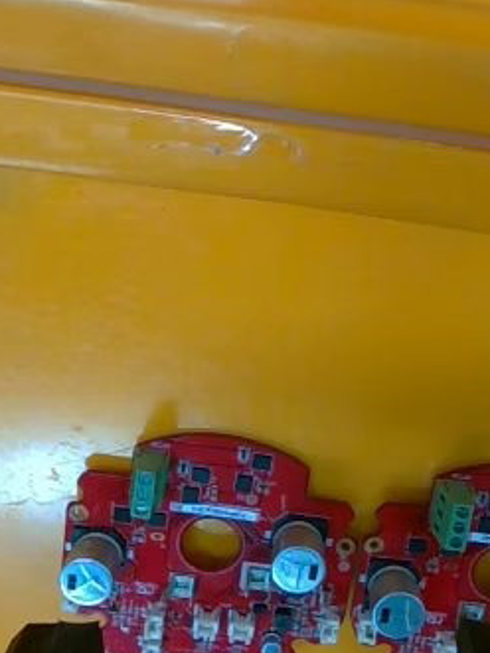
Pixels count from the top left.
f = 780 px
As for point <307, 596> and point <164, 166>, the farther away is point <307, 596>.
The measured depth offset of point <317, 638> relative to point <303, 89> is 12.2 cm.
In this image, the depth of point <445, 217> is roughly 14.0 cm.
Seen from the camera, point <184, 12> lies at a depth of 12.9 cm.
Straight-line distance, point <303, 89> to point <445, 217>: 3.5 cm.
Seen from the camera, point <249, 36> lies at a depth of 12.9 cm.
